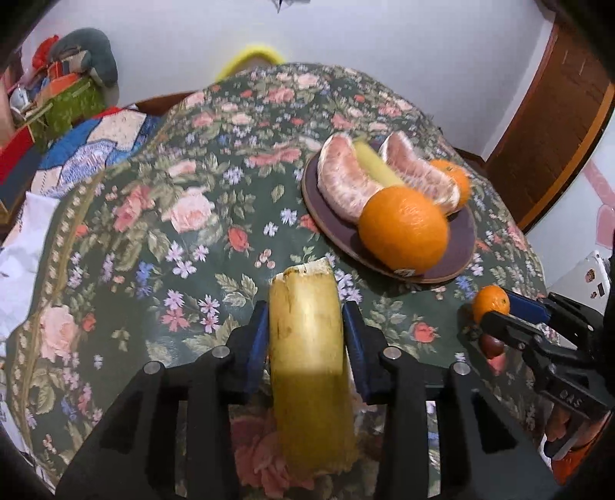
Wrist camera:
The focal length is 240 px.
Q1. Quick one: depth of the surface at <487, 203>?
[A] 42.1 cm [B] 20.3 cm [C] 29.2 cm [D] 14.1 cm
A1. [C]

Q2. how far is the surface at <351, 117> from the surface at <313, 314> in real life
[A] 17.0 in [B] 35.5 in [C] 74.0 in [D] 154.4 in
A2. [A]

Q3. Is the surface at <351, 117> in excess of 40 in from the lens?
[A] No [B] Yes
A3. [A]

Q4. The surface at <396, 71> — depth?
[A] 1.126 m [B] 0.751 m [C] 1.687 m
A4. [A]

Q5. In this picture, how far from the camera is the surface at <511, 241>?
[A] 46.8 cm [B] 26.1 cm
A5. [B]

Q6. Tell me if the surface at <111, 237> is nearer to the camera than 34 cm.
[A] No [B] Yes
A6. [B]

